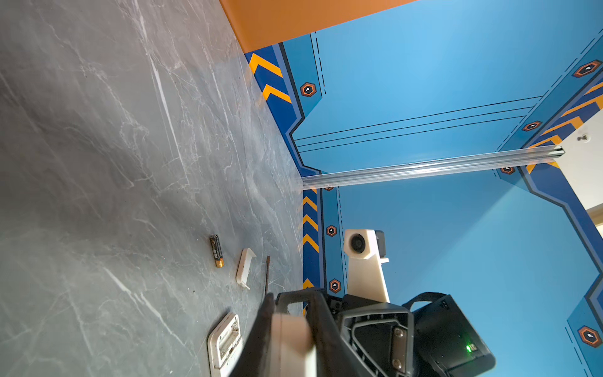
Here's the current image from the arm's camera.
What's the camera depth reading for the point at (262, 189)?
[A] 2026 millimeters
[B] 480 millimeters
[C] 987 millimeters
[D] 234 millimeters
B
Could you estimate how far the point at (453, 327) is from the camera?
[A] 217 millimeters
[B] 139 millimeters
A
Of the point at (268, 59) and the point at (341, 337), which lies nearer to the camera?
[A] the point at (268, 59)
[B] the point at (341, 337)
B
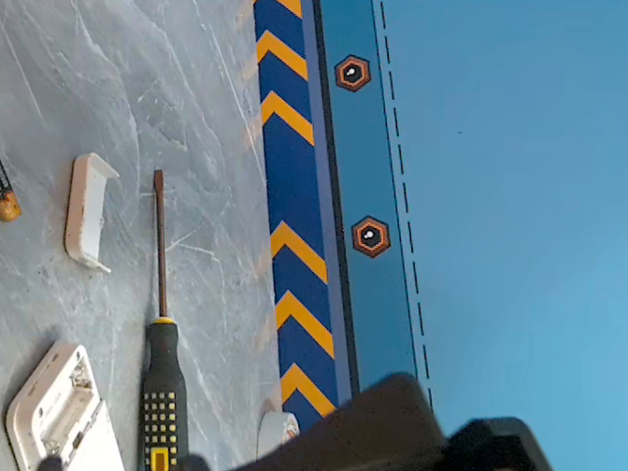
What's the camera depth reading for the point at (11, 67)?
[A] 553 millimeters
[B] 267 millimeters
B
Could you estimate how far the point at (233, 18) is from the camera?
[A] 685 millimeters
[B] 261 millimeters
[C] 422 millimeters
A
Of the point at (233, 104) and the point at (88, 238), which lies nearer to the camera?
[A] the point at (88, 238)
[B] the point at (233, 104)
A
